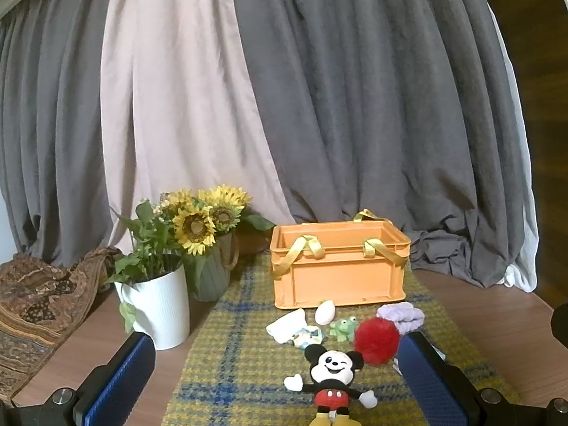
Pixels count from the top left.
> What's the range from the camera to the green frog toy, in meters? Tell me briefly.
About 0.490 meters.
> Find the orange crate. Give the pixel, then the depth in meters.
(340, 267), 0.587 meters
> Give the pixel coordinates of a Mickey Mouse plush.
(331, 387)
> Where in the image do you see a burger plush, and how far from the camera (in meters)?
I can't find the burger plush in this picture.
